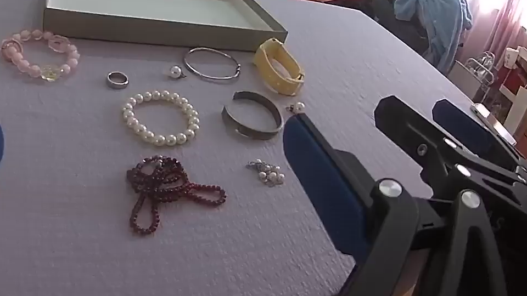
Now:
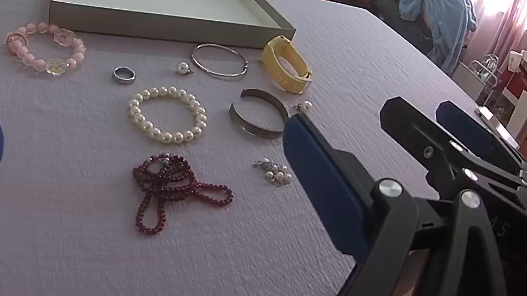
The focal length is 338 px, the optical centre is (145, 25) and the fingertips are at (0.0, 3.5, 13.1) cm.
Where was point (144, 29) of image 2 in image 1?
[138, 34]
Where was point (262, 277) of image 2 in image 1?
[255, 275]
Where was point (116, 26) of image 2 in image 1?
[109, 31]
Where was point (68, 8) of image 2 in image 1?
[62, 15]
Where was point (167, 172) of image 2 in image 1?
[160, 173]
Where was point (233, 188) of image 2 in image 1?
[225, 189]
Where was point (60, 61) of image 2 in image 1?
[54, 66]
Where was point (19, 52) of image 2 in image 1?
[14, 58]
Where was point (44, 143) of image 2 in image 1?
[39, 147]
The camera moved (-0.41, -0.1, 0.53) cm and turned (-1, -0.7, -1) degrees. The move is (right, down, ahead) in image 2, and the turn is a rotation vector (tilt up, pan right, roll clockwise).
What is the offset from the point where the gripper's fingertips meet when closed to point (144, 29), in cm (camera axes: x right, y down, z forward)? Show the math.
Match in image 1: (138, 34)
Lens distortion: small
With the camera's turn undone = (138, 34) rotated by (1, 0.7, 1) degrees = (142, 28)
Shift in x = 142 - 144 = -2 px, too small to triangulate
Estimated depth: about 39.4 cm
Right of the camera = (x - centre x) * depth / focal length = (144 - 145) * 39.4 / 338 = -0.1 cm
Down from the camera = (y - centre y) * depth / focal length = (29 - 25) * 39.4 / 338 = 0.5 cm
From the fingertips = (right, down, depth) - fingertips = (-0.1, 0.5, 39.4) - (0.0, 3.5, 13.1) = (-0.1, -3.0, 26.3) cm
Between the fingers? no
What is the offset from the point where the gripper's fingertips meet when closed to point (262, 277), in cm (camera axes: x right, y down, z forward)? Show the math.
Match in image 1: (255, 275)
Lens distortion: too large to triangulate
Estimated depth: about 16.1 cm
Right of the camera: about 7.5 cm
Down from the camera: about 16.1 cm
From the fingertips = (right, down, depth) - fingertips = (7.5, 16.1, 16.1) - (0.0, 3.5, 13.1) = (7.5, 12.6, 3.0) cm
Between the fingers? no
